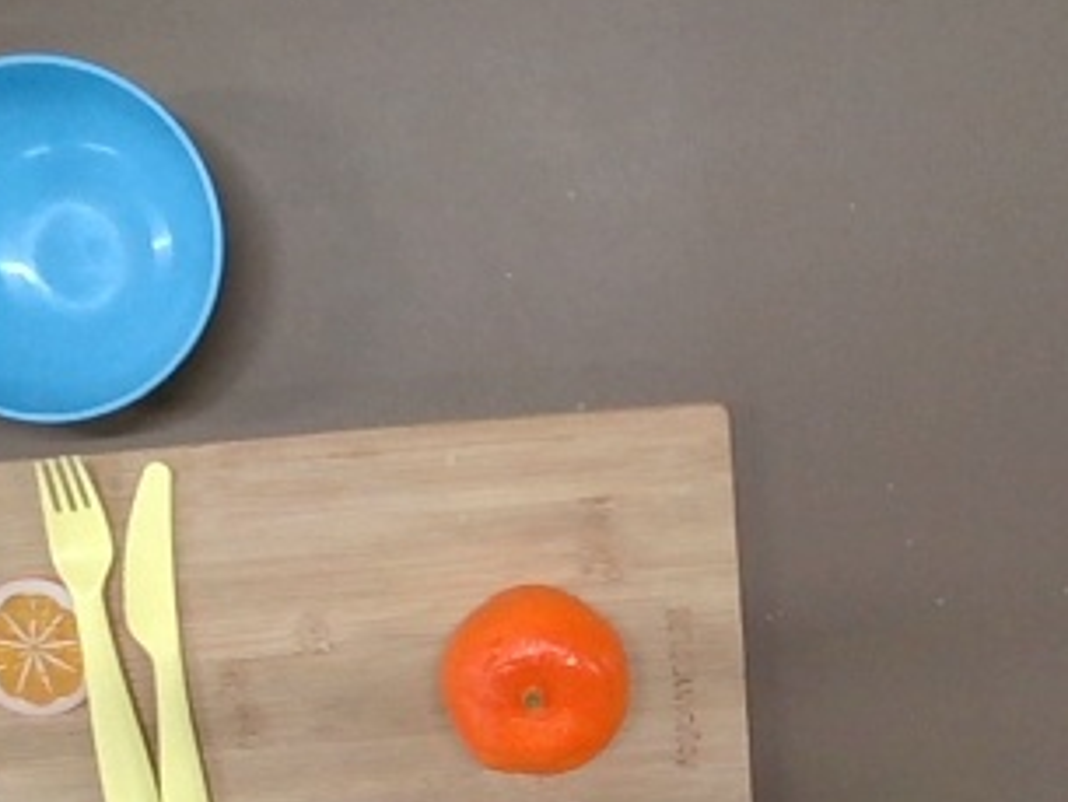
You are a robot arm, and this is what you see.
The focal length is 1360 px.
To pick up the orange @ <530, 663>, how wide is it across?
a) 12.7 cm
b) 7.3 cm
b
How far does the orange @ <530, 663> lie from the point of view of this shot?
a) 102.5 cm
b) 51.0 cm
b
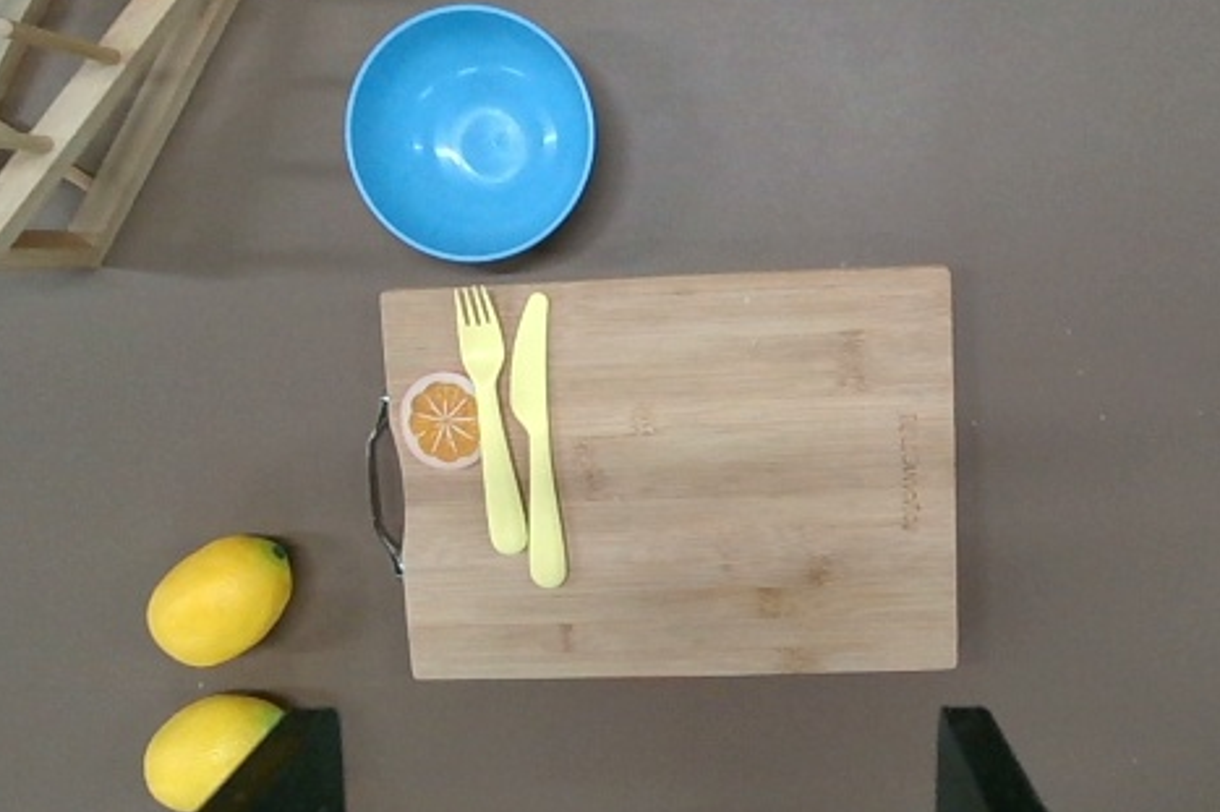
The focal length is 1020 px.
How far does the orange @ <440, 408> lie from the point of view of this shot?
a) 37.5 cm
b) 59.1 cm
b
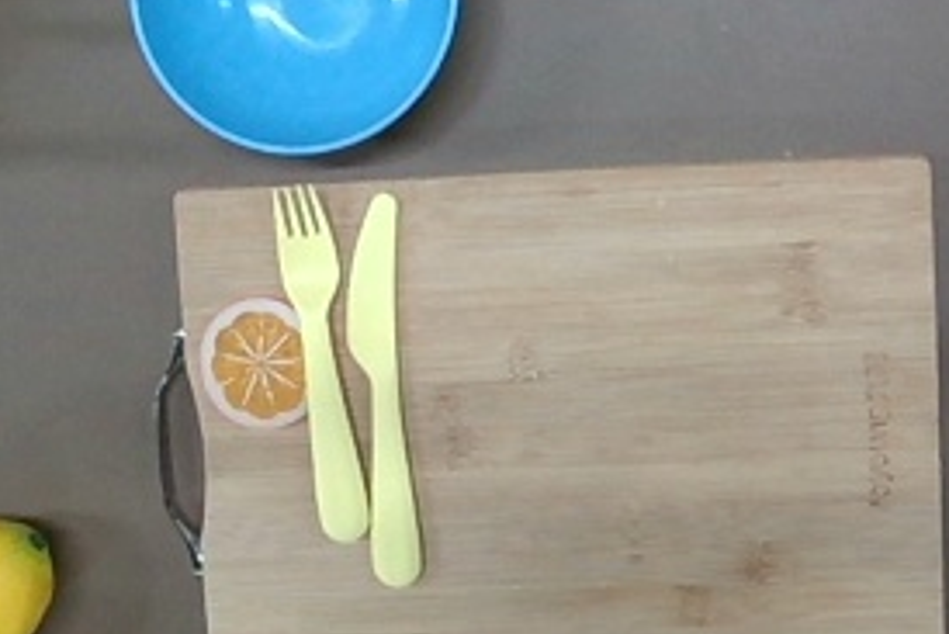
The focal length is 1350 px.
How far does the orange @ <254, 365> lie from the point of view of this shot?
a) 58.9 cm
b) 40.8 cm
a
